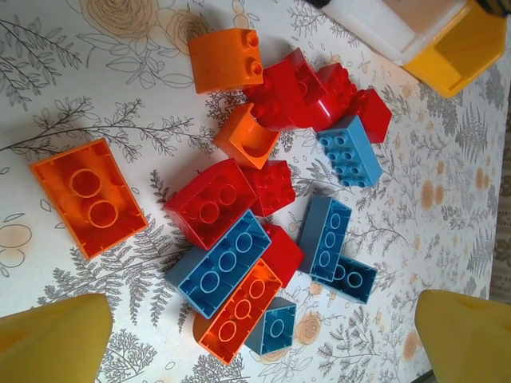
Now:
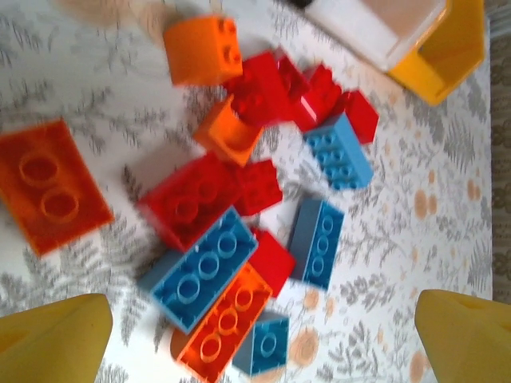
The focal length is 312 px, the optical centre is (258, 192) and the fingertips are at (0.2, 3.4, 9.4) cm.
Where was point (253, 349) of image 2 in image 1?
[264, 331]
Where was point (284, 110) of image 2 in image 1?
[300, 116]
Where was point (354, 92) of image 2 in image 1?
[368, 91]
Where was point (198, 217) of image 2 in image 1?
[219, 218]
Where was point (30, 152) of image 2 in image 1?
[77, 168]
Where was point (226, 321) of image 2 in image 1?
[241, 309]
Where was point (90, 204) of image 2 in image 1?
[127, 212]
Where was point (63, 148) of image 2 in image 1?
[105, 164]
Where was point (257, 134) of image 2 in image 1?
[274, 139]
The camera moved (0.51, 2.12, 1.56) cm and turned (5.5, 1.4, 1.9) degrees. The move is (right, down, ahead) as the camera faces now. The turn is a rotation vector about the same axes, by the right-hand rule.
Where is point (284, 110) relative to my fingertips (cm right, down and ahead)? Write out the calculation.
Match in image 1: (300, 116)
Lens distortion: small
With the camera's turn undone = (300, 116) rotated by (-5.5, -1.4, -1.9) degrees = (290, 146)
Disparity in y = 146 - 110 = 36 px
Pixels from centre = 146 - 192 = -46 px
Depth = (focal length * move down - pixels from centre * move ahead) / disparity = (312 * 2.12 - (-46) * 1.56) / 36 = (661.44 - (-71.76)) / 36 = 733.2 / 36 = 20.4 cm
Right of the camera = (x - centre x) * depth / focal length = (284 - 258) * 20.4 / 312 = 1.7 cm
Down from the camera = (y - centre y) * depth / focal length = (110 - 192) * 20.4 / 312 = -5.4 cm
From the fingertips = (right, down, depth) - fingertips = (1.7, -5.4, 20.4) - (0.2, 3.4, 9.4) = (1.5, -8.8, 11.0) cm
Between the fingers? no
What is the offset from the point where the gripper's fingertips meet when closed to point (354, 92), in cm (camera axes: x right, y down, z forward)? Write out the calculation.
Match in image 1: (368, 91)
Lens distortion: small
With the camera's turn undone = (368, 91) rotated by (-5.5, -1.4, -1.9) degrees = (354, 121)
Disparity in y = 121 - 92 = 29 px
Pixels from centre = 121 - 192 = -71 px
Depth = (focal length * move down - pixels from centre * move ahead) / disparity = (312 * 2.12 - (-71) * 1.56) / 29 = (661.44 - (-110.76)) / 29 = 772.2 / 29 = 26.6 cm
Right of the camera = (x - centre x) * depth / focal length = (354 - 258) * 26.6 / 312 = 8.2 cm
Down from the camera = (y - centre y) * depth / focal length = (92 - 192) * 26.6 / 312 = -8.5 cm
From the fingertips = (right, down, depth) - fingertips = (8.2, -8.5, 26.6) - (0.2, 3.4, 9.4) = (8.0, -11.9, 17.2) cm
Between the fingers? no
